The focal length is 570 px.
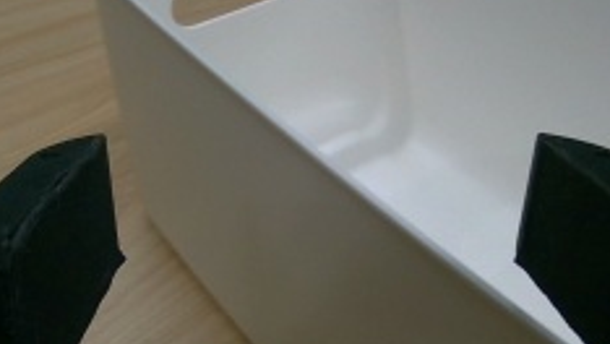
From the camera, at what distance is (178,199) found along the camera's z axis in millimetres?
241

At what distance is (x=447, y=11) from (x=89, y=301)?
27.1 centimetres

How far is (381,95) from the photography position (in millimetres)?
345

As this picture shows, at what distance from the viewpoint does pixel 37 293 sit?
7.4 cm

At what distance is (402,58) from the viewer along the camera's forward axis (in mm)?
337

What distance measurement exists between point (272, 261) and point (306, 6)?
173 mm

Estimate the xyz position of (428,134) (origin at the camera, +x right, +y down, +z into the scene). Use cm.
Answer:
(7.3, -2.2, 33.7)

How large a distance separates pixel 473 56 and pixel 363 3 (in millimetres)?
69

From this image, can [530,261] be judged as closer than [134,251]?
Yes

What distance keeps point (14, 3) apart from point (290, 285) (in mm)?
381

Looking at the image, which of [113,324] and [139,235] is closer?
[113,324]

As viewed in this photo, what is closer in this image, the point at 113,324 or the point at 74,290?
the point at 74,290

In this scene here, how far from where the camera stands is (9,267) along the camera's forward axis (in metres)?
0.068

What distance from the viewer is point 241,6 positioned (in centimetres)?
47.6

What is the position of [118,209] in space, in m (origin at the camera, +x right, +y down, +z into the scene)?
(-0.103, 0.021, 0.307)

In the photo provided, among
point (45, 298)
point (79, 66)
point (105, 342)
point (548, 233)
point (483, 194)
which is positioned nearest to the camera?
point (45, 298)

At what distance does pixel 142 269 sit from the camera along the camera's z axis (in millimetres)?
282

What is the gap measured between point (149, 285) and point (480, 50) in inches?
8.28

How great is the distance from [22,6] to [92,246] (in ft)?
1.398

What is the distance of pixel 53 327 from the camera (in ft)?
0.257

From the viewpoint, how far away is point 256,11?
0.303m

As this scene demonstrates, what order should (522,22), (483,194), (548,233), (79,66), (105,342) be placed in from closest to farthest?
(548,233)
(105,342)
(522,22)
(483,194)
(79,66)

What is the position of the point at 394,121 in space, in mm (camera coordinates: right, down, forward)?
(54, -30, 345)
